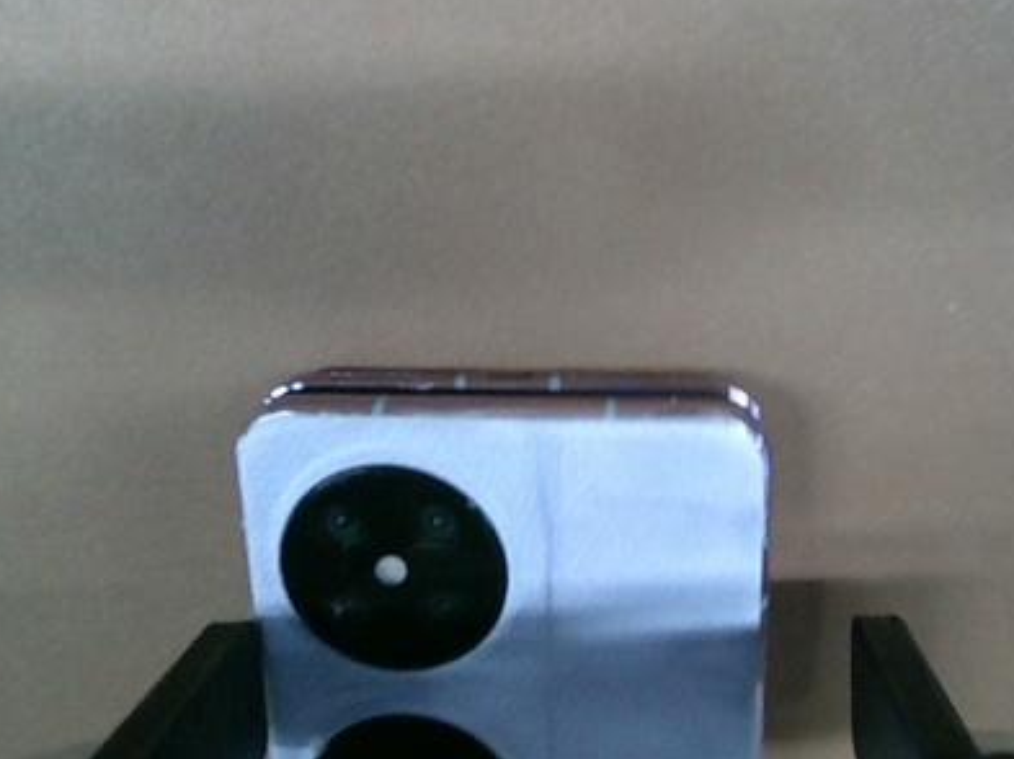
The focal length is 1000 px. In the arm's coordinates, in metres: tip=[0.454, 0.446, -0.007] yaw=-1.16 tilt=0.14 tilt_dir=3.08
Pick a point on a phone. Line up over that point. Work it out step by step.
Phone: at (504, 646)
Going straight down, the gripper lands at: (559, 636)
Error right in the image ≈ -0.005 m
Error up in the image ≈ 0.012 m
Image right, in the arm's axes = (cos(yaw), sin(yaw)) = (cos(-1.16), sin(-1.16)) = (0.399, -0.917)
Image up, in the arm's axes = (-sin(yaw), cos(yaw)) = (0.917, 0.399)
Move = error right × image right + error up × image up = -0.005 × (0.399, -0.917) + 0.012 × (0.917, 0.399) = (0.009, 0.009) m
Target = tip + move = (0.454, 0.446) + (0.009, 0.009) = (0.463, 0.455) m
Distance to move = √(0.009² + 0.009²) = 0.013 m
Lined up before moving (within 0.02 m)? 0.013 < 0.02, so yes
